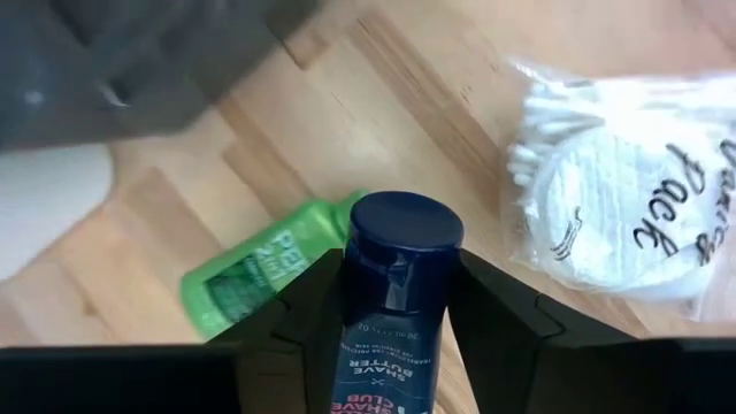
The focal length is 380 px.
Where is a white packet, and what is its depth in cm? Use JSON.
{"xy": [631, 196], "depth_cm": 11.6}
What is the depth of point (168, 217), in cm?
19.2
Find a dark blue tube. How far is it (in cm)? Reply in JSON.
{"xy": [403, 247], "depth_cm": 8.3}
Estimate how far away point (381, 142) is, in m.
0.166
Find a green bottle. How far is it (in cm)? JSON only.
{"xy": [260, 282], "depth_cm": 15.6}
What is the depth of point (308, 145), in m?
0.173
